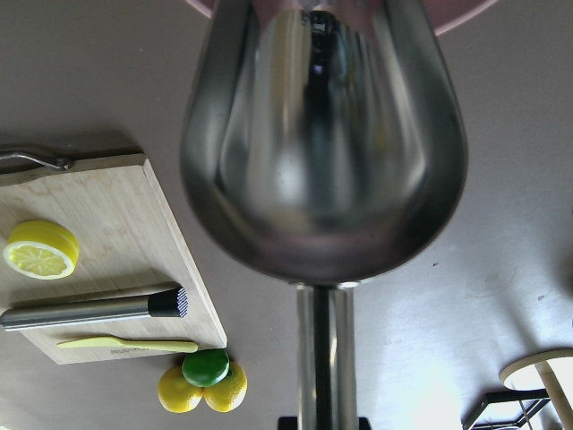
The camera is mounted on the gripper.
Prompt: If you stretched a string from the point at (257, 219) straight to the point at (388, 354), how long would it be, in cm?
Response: 60.7 centimetres

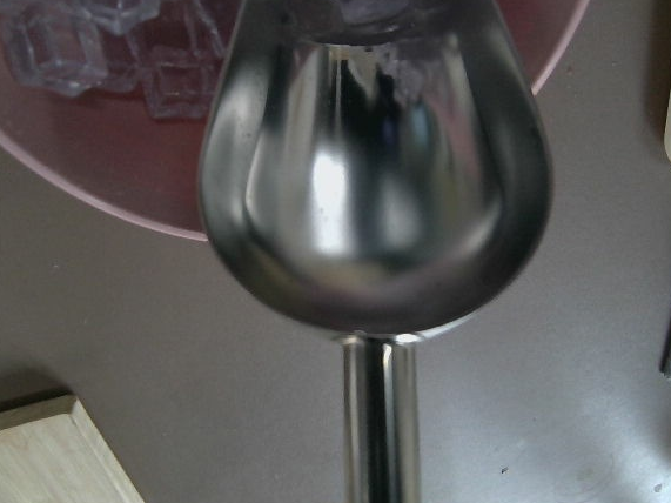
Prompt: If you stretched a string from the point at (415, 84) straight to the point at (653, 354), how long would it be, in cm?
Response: 39.7 centimetres

